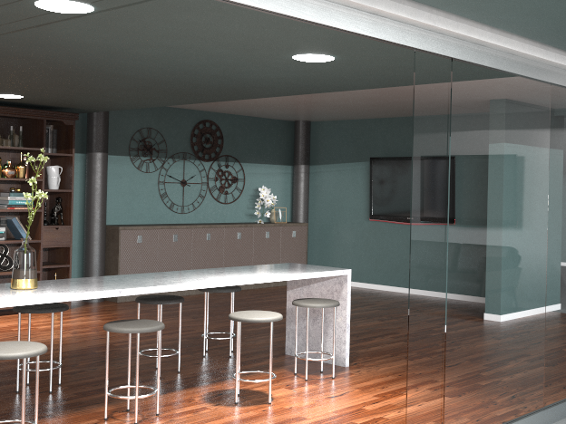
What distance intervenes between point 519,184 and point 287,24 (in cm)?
145

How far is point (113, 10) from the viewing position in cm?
359

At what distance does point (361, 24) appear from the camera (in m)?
3.13

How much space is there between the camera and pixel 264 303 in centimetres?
891

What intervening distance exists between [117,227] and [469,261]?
18.8 feet

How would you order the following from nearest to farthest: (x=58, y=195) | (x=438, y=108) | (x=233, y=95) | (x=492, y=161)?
(x=438, y=108), (x=492, y=161), (x=233, y=95), (x=58, y=195)

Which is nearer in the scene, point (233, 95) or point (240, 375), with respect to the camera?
point (240, 375)

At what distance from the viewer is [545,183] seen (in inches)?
169

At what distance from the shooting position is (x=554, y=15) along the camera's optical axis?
3.35 meters

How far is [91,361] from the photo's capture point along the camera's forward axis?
5.90 m

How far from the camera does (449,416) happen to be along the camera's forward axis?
12.1ft

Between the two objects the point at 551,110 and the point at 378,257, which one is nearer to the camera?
the point at 551,110

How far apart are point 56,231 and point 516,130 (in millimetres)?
5423

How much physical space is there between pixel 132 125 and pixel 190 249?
1.58 meters

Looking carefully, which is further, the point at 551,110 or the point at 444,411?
the point at 551,110

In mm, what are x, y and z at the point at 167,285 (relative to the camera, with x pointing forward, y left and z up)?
(4639, 653, -418)

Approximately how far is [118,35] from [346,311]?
260cm

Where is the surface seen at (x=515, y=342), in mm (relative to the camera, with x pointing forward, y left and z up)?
(4111, -1203, -673)

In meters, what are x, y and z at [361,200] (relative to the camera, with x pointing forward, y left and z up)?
(10.57, -1.04, 0.15)

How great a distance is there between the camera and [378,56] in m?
4.54

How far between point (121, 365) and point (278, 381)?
1.18 metres

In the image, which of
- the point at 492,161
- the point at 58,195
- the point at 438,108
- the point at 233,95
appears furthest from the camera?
the point at 58,195

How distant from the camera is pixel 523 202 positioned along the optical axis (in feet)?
13.5
